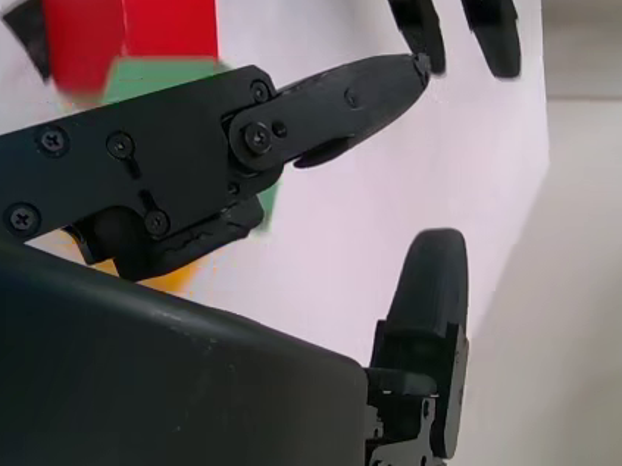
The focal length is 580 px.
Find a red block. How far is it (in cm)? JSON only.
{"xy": [119, 6], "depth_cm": 20.3}
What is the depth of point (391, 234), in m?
0.531
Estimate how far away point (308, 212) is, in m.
0.412
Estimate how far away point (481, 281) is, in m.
0.796
